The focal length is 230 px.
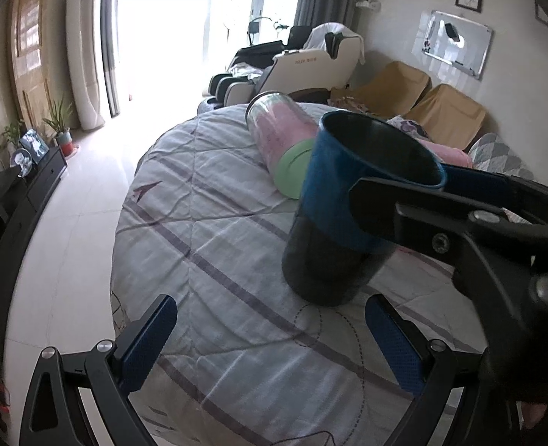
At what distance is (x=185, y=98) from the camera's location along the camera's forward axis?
85.53 inches

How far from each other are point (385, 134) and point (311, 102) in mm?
1776

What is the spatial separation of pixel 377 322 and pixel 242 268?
95 mm

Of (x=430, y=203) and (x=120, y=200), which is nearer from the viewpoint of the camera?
(x=430, y=203)

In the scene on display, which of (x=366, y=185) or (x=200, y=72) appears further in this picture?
(x=200, y=72)

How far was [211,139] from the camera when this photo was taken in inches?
10.41

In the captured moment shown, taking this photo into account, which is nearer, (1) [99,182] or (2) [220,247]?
(2) [220,247]

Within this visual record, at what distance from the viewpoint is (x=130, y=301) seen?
0.424 feet

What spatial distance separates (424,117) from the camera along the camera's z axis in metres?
1.224

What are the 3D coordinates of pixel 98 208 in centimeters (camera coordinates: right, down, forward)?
(-97.8, -9.2, 103.3)

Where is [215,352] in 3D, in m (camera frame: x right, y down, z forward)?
(-0.033, 0.073, 0.115)

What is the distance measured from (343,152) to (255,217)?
0.393 feet

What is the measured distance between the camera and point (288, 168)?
0.611ft

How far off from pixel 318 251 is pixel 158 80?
10.292 ft

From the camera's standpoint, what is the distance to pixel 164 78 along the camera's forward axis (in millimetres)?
2253

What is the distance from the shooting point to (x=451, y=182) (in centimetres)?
10.4

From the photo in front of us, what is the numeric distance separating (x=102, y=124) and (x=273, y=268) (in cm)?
249.7

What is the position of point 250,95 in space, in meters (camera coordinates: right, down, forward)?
(-0.157, -0.894, 1.455)

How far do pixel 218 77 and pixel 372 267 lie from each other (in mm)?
1928

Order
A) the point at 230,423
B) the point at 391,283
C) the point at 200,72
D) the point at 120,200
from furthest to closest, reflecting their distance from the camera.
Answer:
the point at 200,72
the point at 120,200
the point at 391,283
the point at 230,423

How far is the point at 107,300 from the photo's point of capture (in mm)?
732

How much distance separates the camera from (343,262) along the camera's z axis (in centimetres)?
11.2

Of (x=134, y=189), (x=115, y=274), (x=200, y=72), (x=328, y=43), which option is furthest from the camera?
(x=200, y=72)
